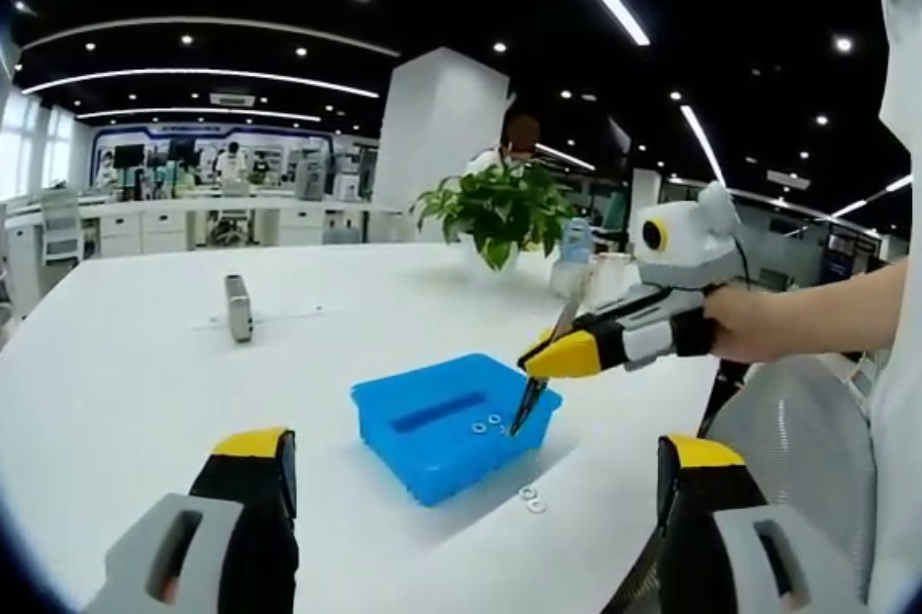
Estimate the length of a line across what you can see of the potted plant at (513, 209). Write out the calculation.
Real size ≈ 32.8 cm
Endpoints: (444, 236), (564, 190)
Size in the image = √((564 − 444)² + (236 − 190)²) = 129 px
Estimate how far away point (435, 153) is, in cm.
305.4
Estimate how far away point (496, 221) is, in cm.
79.2
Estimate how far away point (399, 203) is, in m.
3.309
